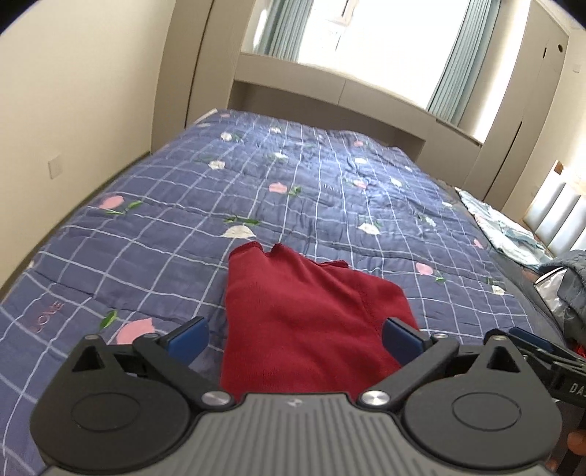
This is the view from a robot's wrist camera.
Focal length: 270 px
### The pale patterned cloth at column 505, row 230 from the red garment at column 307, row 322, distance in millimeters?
1243

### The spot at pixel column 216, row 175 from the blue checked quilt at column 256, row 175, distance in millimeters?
98

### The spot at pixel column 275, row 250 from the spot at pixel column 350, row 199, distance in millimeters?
372

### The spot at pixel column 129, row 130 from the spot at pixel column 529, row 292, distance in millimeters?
2155

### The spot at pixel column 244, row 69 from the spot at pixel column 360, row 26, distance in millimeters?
1131

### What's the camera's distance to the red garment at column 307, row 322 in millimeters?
275

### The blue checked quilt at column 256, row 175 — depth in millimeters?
622

